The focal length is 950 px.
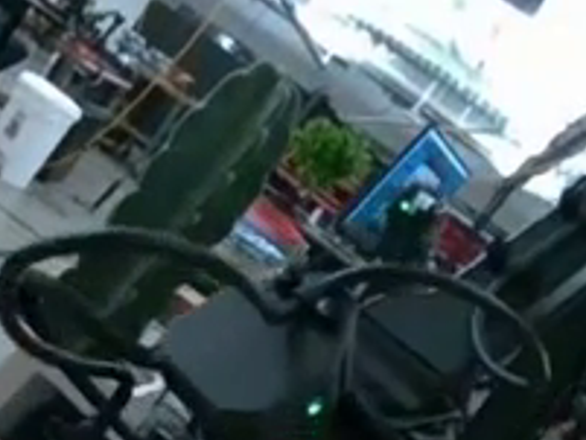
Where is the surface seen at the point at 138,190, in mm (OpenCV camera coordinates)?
(-98, -18, 598)

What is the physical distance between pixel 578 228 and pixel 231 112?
0.217 m

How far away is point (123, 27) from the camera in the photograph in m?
5.340

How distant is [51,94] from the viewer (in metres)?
5.201

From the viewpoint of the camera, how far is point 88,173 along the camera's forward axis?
17.840 feet

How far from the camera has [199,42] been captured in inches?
208.57

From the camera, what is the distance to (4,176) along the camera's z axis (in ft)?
17.284

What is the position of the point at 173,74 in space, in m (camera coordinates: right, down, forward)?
(-0.671, -0.792, 5.315)

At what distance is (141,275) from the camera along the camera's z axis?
59.0cm

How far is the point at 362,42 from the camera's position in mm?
5146

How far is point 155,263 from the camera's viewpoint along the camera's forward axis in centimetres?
59.2

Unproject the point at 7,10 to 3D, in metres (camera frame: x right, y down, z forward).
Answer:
(-1.621, -1.175, 5.393)

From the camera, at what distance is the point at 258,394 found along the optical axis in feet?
1.111
